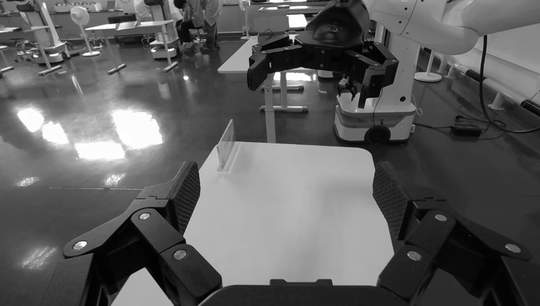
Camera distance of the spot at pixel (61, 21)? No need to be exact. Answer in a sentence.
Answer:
The depth is 3.6 meters.
